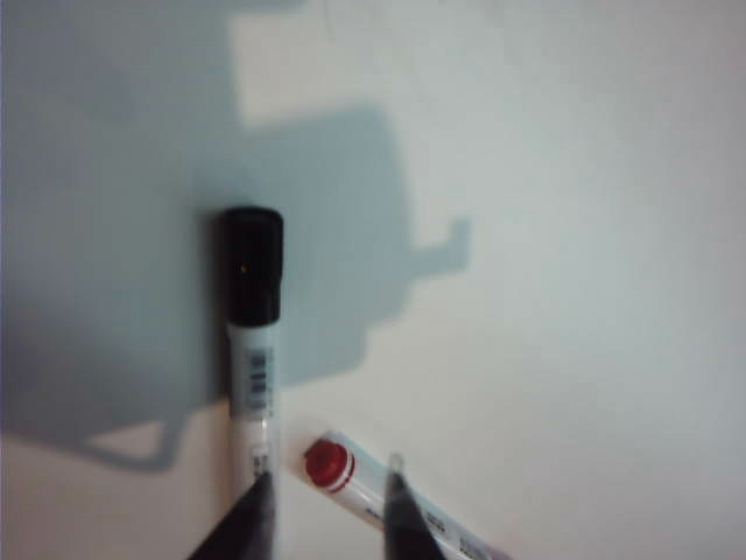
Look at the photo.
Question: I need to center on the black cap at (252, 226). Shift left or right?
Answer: left

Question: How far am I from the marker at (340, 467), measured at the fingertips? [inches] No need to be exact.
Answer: 3 inches

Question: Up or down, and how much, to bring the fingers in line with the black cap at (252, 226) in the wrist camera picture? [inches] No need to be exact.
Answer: up: 1 inch

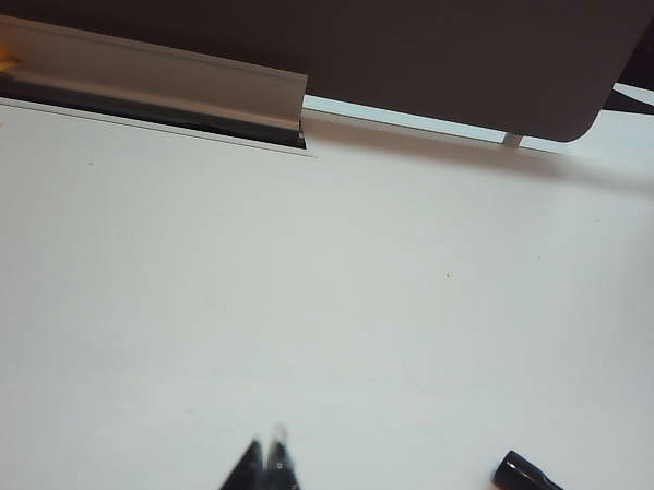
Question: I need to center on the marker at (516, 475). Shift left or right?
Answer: right

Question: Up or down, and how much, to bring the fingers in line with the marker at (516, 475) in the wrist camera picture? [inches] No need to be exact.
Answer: down: 5 inches

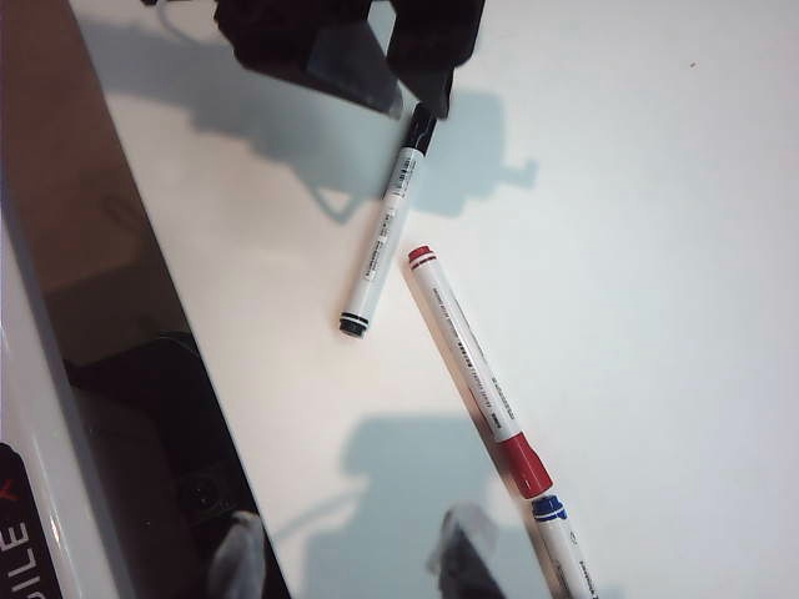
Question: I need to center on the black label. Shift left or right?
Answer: left

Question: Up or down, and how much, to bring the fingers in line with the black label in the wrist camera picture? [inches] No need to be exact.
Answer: down: 7 inches

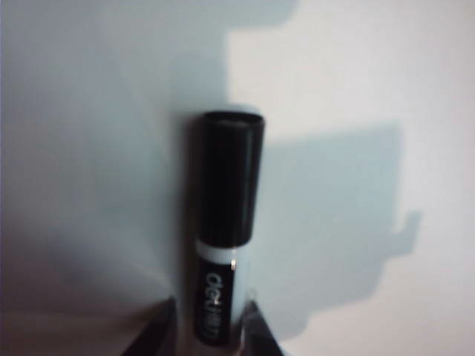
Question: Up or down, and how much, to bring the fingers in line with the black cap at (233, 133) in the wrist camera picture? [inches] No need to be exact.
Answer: up: 2 inches

